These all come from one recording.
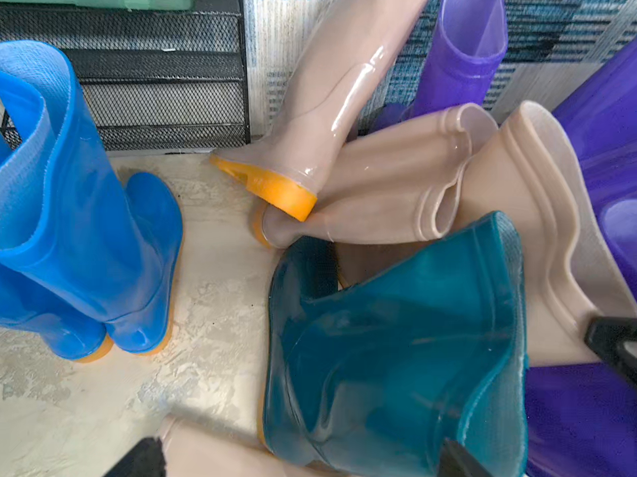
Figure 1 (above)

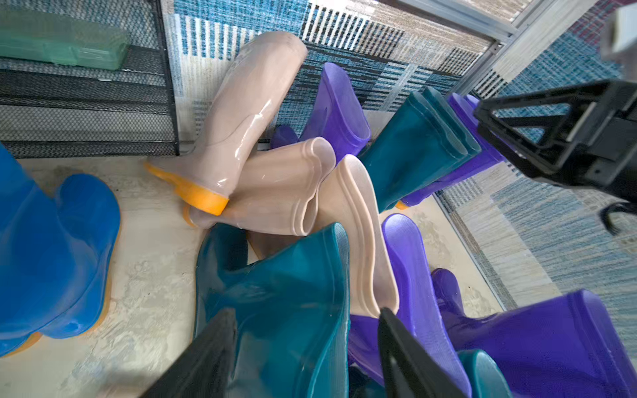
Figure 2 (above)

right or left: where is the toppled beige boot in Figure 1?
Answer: right
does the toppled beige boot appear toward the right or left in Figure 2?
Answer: left
